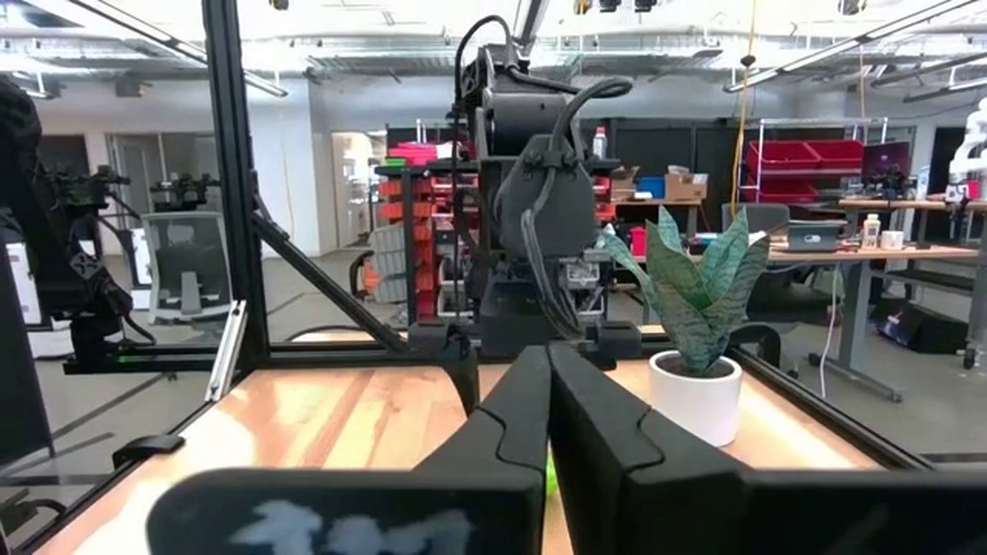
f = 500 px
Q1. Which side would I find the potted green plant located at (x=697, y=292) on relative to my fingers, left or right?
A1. Looks like right.

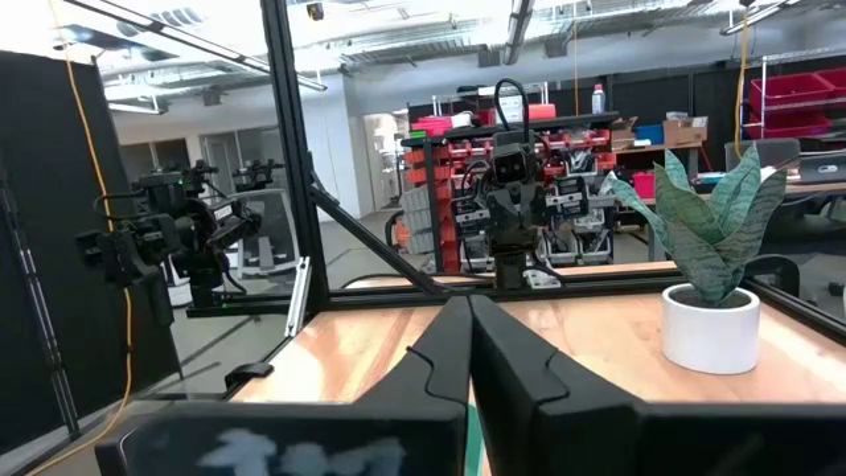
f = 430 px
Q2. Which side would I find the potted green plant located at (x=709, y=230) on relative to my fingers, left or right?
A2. Looks like right.

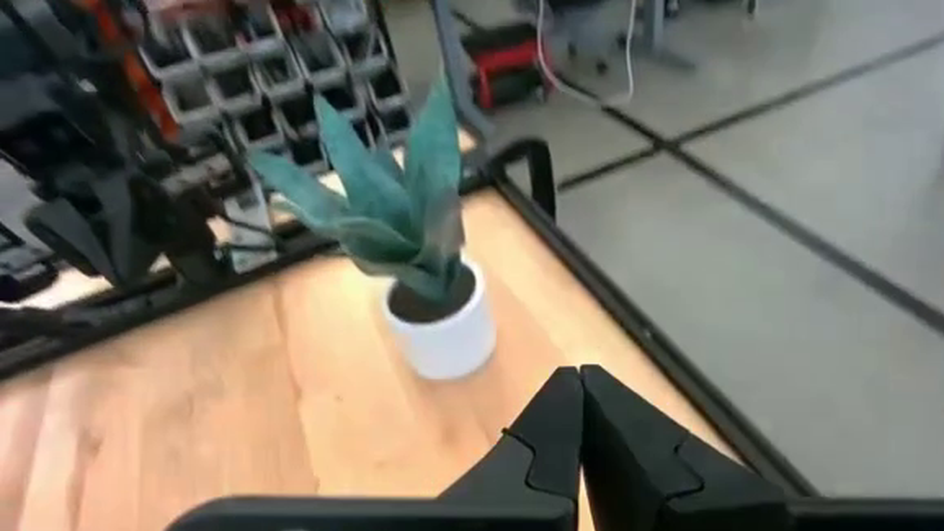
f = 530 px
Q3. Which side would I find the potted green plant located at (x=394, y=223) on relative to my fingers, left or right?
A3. Looks like left.

